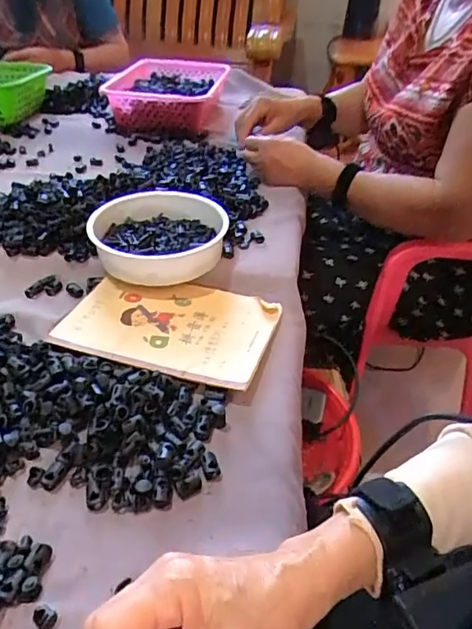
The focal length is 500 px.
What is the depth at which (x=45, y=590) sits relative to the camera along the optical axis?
1.058 feet

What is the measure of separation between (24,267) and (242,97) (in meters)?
0.954

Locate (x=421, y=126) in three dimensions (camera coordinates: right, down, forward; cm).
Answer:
(25.3, -25.6, 67.7)

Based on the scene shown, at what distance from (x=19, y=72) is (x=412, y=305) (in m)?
0.914

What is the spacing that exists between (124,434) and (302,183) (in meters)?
0.527

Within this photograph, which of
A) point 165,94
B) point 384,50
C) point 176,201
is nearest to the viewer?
point 176,201

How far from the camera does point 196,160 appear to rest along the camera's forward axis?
0.820m

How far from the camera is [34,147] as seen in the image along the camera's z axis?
875 millimetres

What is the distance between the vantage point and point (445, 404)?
1540 mm

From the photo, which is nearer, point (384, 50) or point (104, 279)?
point (104, 279)

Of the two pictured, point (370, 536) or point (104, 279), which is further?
point (104, 279)

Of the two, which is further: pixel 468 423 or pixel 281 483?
pixel 281 483

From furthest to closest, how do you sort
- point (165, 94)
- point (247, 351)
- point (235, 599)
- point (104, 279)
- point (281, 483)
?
1. point (165, 94)
2. point (104, 279)
3. point (247, 351)
4. point (281, 483)
5. point (235, 599)

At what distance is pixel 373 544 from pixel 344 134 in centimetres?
88.7

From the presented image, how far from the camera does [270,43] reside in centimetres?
230.0

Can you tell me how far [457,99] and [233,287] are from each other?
402mm

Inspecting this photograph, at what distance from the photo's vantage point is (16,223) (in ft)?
2.041

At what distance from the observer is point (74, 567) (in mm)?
338

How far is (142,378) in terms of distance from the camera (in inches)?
17.70

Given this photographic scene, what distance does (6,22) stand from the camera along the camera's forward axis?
152.9cm

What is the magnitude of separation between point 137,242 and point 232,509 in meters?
0.340

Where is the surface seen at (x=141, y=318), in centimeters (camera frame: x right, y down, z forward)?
(-10.1, 0.4, 52.8)

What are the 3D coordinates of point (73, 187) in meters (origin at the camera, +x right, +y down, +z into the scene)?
(-0.221, -0.173, 0.674)
